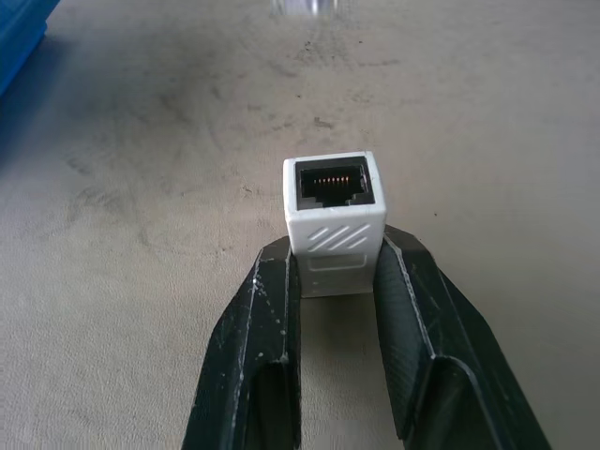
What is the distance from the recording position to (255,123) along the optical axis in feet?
0.451

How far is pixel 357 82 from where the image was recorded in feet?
0.495

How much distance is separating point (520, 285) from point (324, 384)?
61mm

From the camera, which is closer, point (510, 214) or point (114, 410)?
point (114, 410)

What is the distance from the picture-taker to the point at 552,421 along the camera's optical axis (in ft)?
0.267

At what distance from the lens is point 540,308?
0.319 feet

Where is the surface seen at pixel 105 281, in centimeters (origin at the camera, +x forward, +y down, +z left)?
(10.2, 1.5, 5.4)

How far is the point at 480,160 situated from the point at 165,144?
0.111 meters

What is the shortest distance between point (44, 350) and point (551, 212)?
150mm

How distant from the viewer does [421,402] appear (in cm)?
6.3

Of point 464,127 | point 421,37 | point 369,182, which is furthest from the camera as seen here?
point 421,37

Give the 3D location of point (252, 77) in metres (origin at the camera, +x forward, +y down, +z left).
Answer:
(0.152, -0.062, 0.019)

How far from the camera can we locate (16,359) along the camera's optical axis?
0.298 feet

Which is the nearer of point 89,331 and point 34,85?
point 89,331

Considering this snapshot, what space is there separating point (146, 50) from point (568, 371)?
0.189 m

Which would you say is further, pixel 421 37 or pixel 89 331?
pixel 421 37

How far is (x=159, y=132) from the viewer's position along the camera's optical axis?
134 millimetres

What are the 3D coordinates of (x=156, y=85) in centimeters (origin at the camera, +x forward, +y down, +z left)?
(14.8, -5.7, 5.8)

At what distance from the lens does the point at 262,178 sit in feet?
0.403

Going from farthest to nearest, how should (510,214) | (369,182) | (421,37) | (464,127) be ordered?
1. (421,37)
2. (464,127)
3. (510,214)
4. (369,182)

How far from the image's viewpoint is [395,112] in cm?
14.1

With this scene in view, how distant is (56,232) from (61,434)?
0.057m

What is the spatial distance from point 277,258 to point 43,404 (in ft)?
0.214
